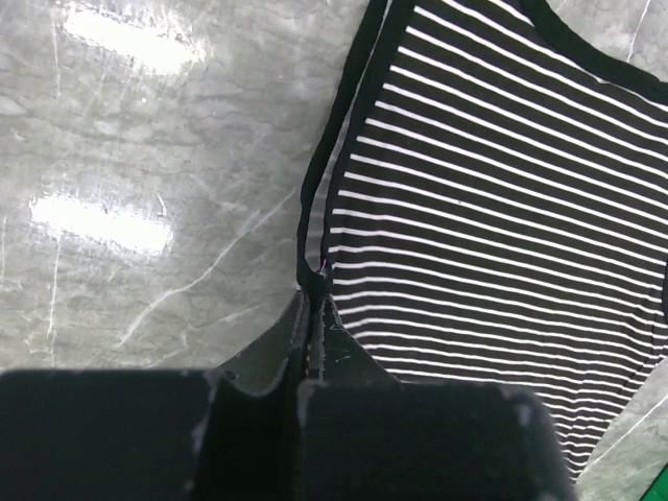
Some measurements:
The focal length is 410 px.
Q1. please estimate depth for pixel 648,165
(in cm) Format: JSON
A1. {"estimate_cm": 27}

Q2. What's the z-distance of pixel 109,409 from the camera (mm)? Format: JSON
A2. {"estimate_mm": 32}

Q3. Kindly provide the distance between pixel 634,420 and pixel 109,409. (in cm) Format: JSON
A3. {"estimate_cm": 49}

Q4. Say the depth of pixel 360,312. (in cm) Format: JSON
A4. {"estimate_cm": 25}

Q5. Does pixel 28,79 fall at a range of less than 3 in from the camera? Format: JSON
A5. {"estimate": false}

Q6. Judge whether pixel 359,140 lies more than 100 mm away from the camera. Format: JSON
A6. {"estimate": true}

